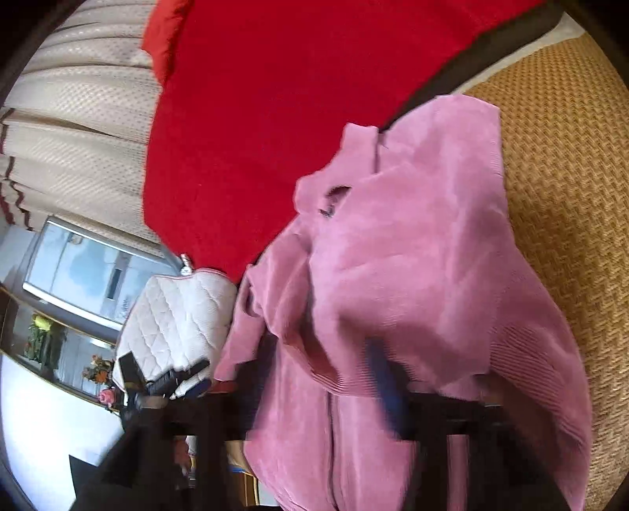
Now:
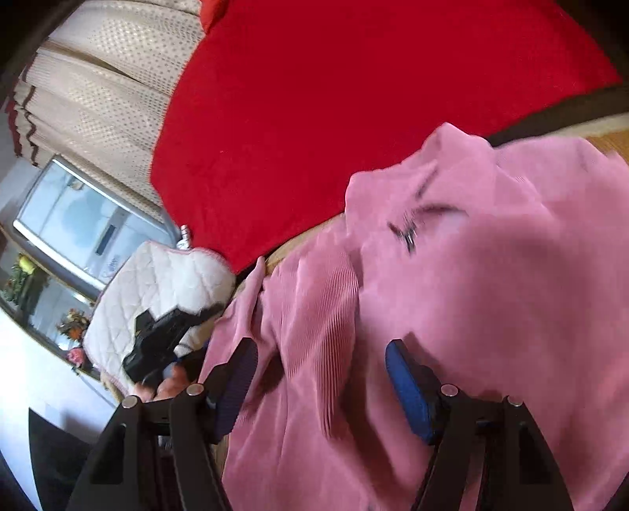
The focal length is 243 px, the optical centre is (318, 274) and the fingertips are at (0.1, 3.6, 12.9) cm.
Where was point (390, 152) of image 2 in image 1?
[322, 150]
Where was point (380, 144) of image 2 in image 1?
[314, 146]
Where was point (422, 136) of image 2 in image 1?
[340, 130]
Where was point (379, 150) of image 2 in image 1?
[314, 151]
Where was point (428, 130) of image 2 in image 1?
[343, 123]
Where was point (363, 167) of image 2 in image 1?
[307, 168]
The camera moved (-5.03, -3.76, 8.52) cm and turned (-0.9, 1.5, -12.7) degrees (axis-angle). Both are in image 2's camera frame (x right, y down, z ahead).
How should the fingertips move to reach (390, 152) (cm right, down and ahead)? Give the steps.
Match in image 1: (322, 150)
Lens distortion: too large to triangulate
Depth by eye ≈ 27.5 cm
Right of the camera ≈ 9.3 cm
Down from the camera ≈ -15.6 cm
From the fingertips = (right, down, depth) − fingertips = (9.3, -15.6, 27.5) − (0.1, 3.6, 12.9) = (9.2, -19.2, 14.6) cm
Between the fingers? no
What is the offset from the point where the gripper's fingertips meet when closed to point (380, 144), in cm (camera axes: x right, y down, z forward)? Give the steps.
Match in image 1: (314, 146)
Lens distortion: too large to triangulate
Depth by eye ≈ 27.6 cm
Right of the camera ≈ 8.0 cm
Down from the camera ≈ -16.9 cm
From the fingertips = (right, down, depth) − fingertips = (8.0, -16.9, 27.6) − (0.1, 3.6, 12.9) = (7.9, -20.5, 14.7) cm
Between the fingers? no
